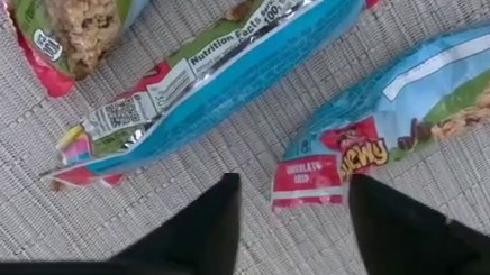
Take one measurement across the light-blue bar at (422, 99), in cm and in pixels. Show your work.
Physical span ≈ 3.7 cm
Edges: (400, 58), (443, 137)
Span in the image = √((443 - 400)² + (137 - 58)²) = 90 px
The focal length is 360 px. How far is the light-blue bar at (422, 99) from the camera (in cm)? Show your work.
Distance from the camera = focal length · physical span / span in the image = 360 · 3.7 / 90 = 14.8 cm
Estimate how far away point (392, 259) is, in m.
0.080
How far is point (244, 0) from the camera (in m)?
0.142
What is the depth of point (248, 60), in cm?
12.0
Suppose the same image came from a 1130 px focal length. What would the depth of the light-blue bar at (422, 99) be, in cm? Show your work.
Distance from the camera = focal length · physical span / span in the image = 1130 · 3.7 / 90 = 46.5 cm
